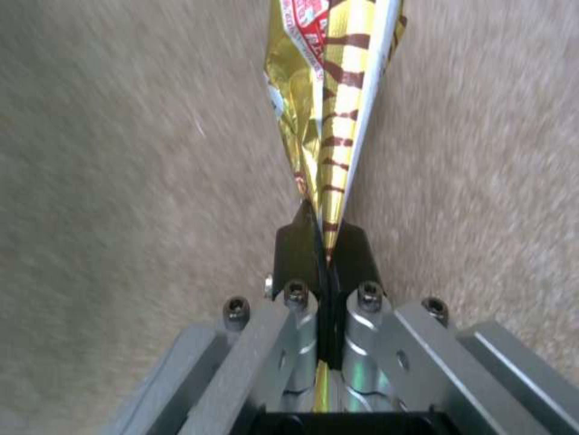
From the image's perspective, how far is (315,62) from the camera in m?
0.120

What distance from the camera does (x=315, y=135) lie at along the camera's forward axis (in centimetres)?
12.3

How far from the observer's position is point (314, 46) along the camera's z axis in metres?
0.119

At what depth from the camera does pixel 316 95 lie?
0.121 metres

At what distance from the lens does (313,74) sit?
122mm
